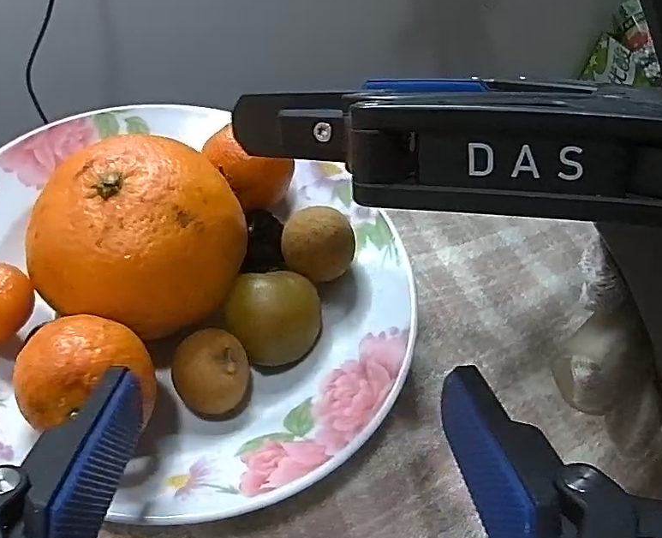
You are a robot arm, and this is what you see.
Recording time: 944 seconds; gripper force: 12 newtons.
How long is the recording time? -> The recording time is 944 seconds.
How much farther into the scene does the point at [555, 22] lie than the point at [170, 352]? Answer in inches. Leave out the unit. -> 17.2
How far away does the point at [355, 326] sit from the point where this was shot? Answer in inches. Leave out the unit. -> 7.2
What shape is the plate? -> Round.
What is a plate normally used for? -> It is normally used for holding or serving food.
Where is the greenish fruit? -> It is on the plate, next to the big orange.
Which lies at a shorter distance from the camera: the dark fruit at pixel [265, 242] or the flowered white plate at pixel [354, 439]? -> flowered white plate
